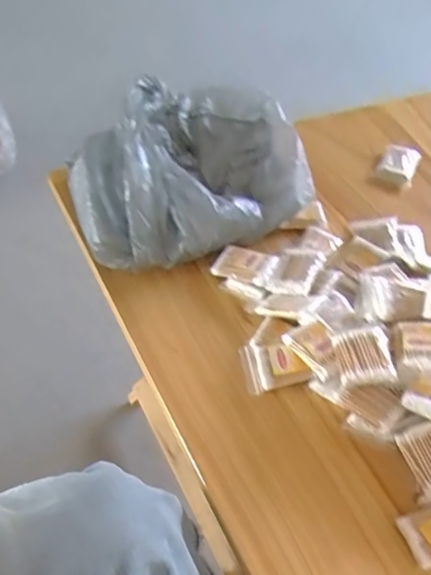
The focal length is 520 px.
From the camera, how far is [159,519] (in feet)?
1.388

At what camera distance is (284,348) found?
2.178 ft

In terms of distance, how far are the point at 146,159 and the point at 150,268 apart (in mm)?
128

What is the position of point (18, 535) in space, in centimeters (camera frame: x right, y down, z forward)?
(-15.6, 19.1, 36.4)

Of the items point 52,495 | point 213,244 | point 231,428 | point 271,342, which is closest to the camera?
point 52,495

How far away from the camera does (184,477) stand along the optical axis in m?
0.984

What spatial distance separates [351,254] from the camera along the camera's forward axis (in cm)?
81.3

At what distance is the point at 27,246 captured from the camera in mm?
1358

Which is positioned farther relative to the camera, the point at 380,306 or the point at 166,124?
the point at 166,124

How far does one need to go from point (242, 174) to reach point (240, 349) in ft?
0.854

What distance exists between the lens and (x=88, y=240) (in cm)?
72.5

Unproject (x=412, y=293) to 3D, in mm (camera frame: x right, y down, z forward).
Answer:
(236, 18, 695)

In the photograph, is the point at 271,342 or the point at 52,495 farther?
the point at 271,342

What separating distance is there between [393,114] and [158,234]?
599 millimetres

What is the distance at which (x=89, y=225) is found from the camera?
71.8cm

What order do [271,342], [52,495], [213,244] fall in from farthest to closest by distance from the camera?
[213,244]
[271,342]
[52,495]

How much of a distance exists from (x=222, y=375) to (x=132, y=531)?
0.930ft

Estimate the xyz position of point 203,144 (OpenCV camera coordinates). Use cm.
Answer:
(-2.3, -18.0, 81.2)

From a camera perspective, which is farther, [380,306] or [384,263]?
[384,263]

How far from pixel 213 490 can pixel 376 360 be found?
234 millimetres

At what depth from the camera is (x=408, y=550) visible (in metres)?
0.526

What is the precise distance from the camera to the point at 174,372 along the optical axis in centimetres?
64.9

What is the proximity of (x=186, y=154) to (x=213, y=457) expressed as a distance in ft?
1.412
